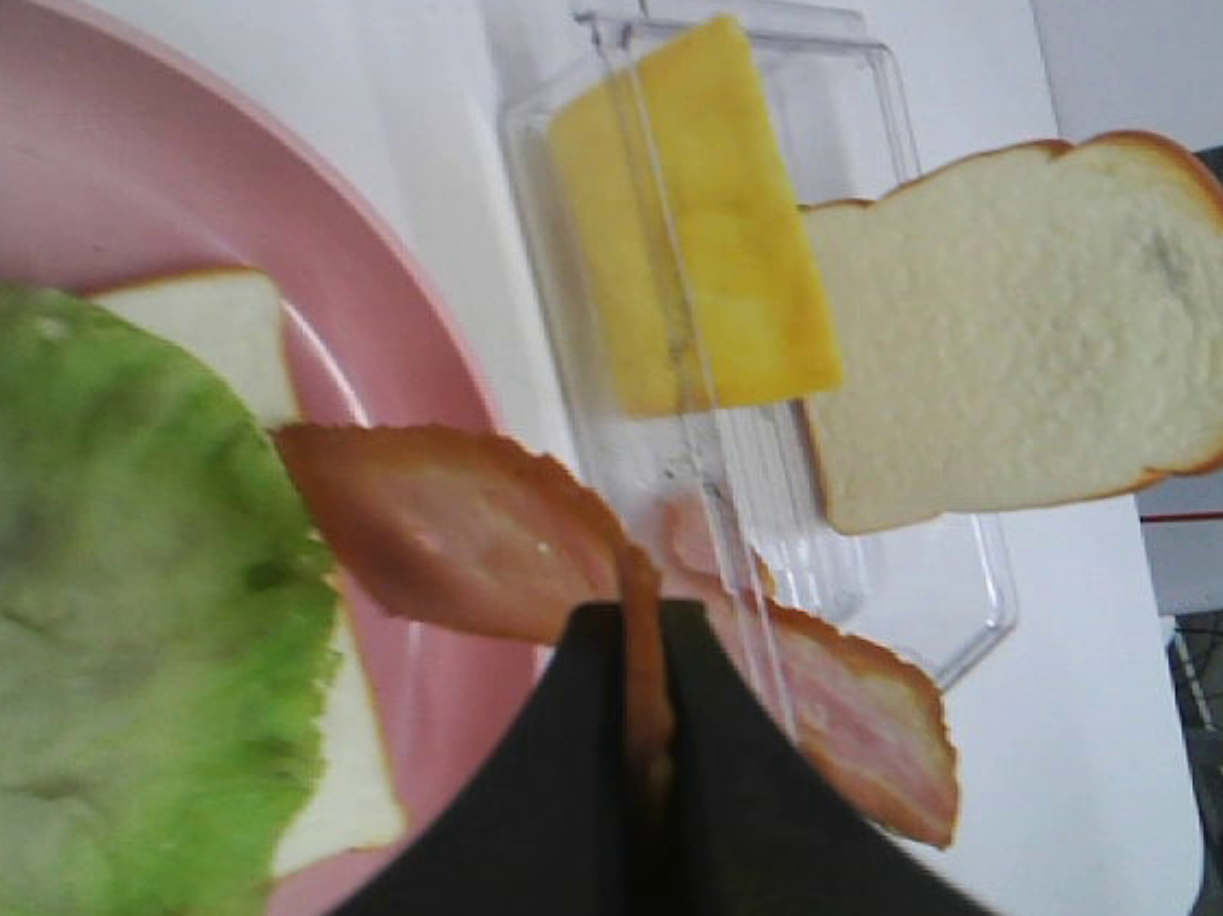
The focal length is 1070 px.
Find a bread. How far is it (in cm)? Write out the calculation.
Position in the image: (1052, 303)
Opposite edges: (1004, 151), (1057, 504)
Size in pixels = √((1057 - 1004)² + (504 - 151)²) = 357 px
Physical size ≈ 10.2 cm
Depth = focal length × physical size / size in pixels = 1070 × 10.2 / 357 = 30.6 cm
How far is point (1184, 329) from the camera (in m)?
0.287
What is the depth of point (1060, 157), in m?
0.294
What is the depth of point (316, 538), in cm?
18.7
